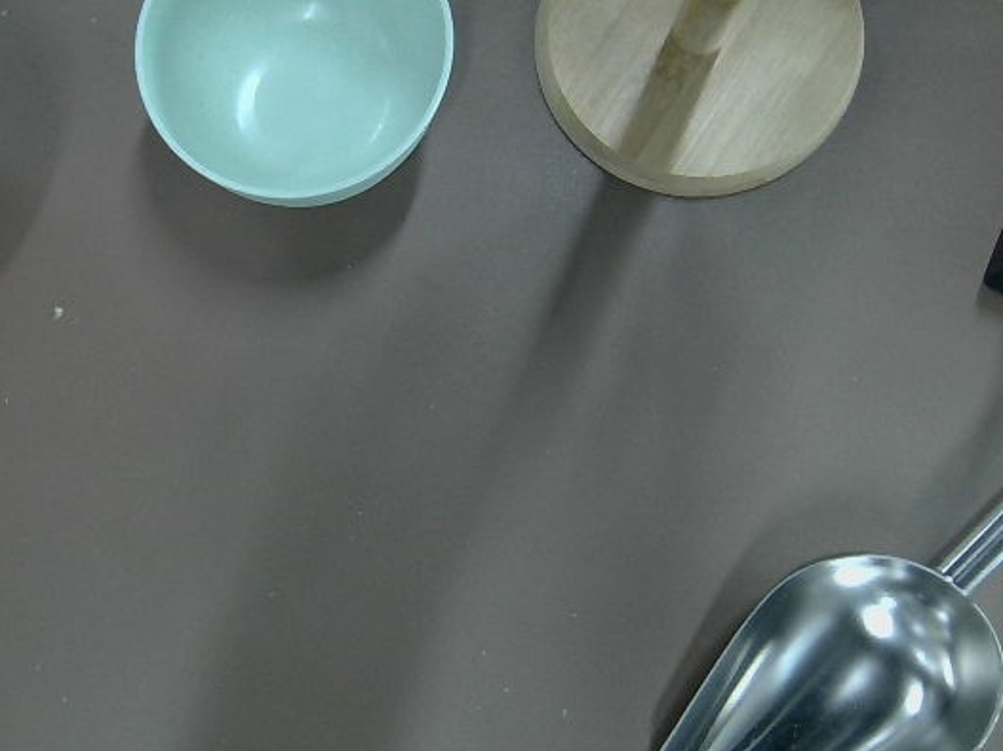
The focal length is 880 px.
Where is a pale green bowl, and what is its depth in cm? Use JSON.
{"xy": [294, 88], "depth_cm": 41.8}
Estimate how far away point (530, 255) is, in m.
0.411
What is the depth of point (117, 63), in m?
0.433
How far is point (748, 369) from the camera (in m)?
0.400
